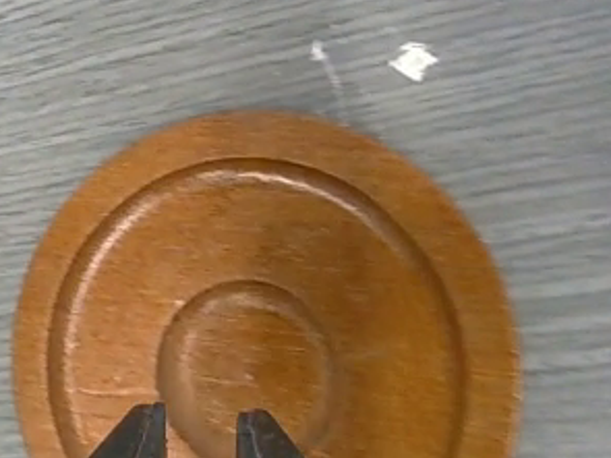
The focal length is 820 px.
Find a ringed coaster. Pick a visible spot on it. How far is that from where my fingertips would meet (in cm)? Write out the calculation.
Where the fingertips would meet: pixel (198, 424), depth ≈ 14.9 cm
Ringed coaster: pixel (251, 260), depth ≈ 16.9 cm
Forward = object depth − fingertip depth = 16.9 − 14.9 = 2.0 cm
Right of the fingertips ≈ 1.1 cm
Down from the fingertips ≈ -3.2 cm
Straight-line distance = √(forward² + right² + down²) = √(2.0² + 1.1² + (-3.2)²) = 3.9 cm
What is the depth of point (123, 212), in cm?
17.5
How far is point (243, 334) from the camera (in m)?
0.17
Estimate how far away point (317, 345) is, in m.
0.17
